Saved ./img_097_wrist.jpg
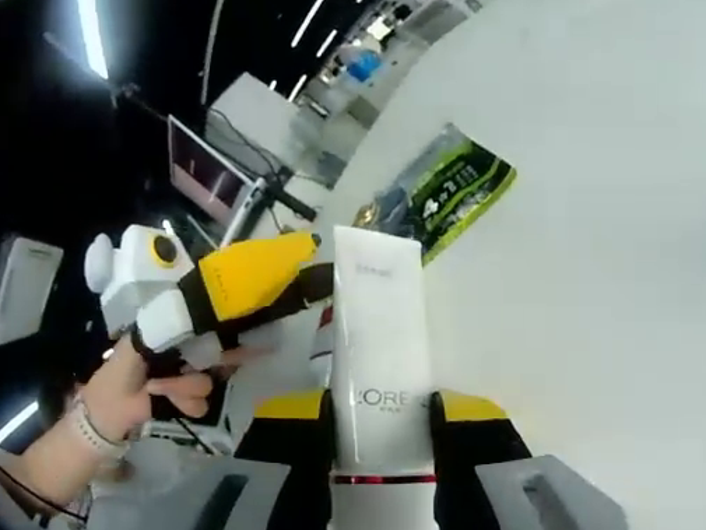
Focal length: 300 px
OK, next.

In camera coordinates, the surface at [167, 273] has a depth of 7 in.
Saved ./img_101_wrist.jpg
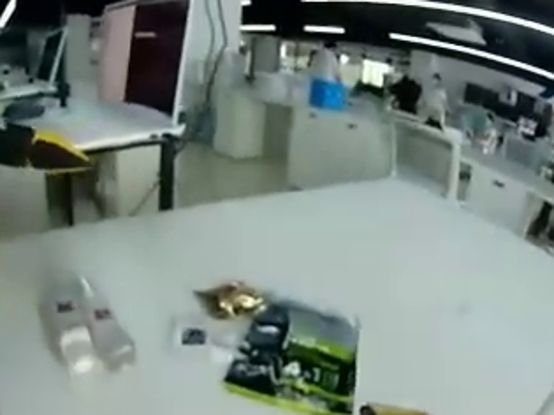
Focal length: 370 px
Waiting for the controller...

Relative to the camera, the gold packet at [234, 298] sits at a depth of 16 in.
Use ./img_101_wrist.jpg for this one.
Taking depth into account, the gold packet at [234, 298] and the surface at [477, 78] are 204 in apart.
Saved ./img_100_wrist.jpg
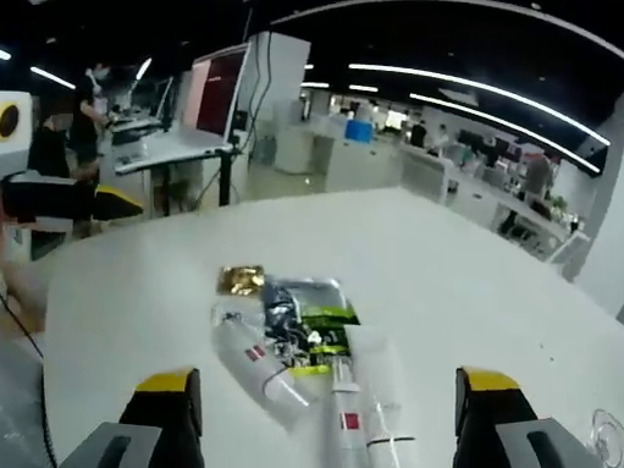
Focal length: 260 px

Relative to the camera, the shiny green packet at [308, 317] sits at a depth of 12 in.
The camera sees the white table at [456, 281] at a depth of 17 in.
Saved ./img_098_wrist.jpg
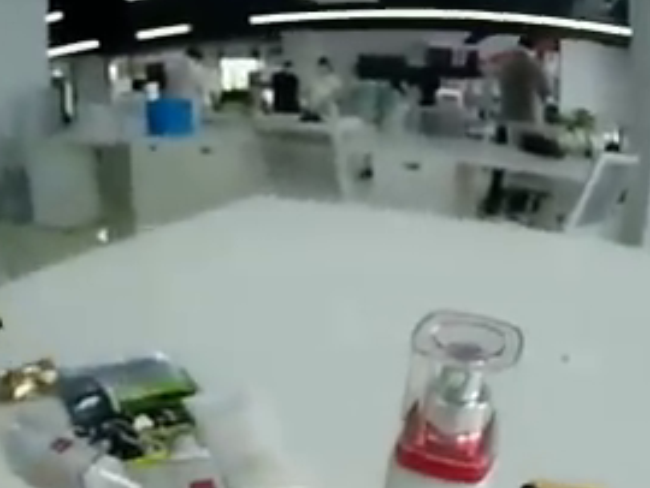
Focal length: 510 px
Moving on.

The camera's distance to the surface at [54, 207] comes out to 136 in.
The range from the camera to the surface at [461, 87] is 191 in.
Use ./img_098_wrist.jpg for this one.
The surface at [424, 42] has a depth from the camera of 194 in.
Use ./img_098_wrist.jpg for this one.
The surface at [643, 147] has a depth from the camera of 93 in.
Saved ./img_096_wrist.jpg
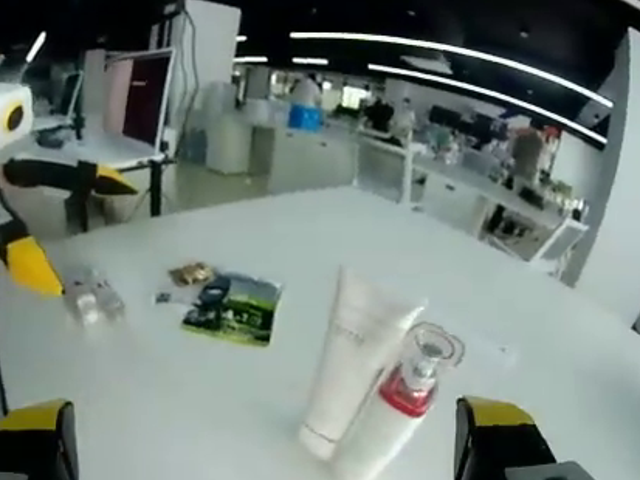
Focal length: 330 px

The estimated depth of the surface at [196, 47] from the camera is 149 in.
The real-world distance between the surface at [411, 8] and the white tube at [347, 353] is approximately 174 in.
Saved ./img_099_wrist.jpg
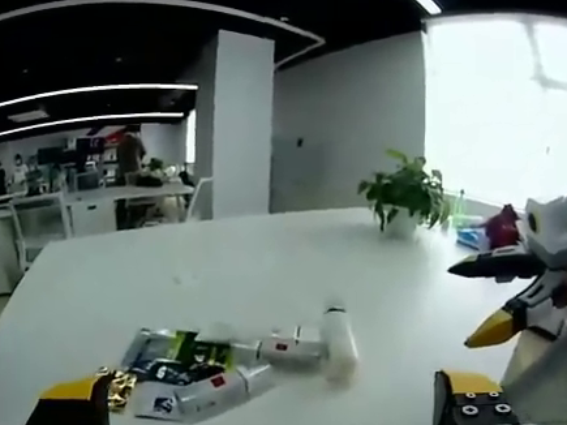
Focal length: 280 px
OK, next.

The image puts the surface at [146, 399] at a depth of 10 in.
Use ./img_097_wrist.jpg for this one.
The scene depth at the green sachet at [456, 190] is 8 in.
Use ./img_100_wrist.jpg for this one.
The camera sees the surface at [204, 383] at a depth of 8 in.
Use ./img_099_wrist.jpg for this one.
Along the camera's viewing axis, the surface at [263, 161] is 125 in out.
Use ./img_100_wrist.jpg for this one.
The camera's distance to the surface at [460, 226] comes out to 31 in.
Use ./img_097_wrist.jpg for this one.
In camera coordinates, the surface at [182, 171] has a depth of 26 in.
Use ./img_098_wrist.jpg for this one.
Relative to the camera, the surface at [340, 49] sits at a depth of 203 in.
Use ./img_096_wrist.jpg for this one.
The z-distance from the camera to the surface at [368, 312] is 8 in.
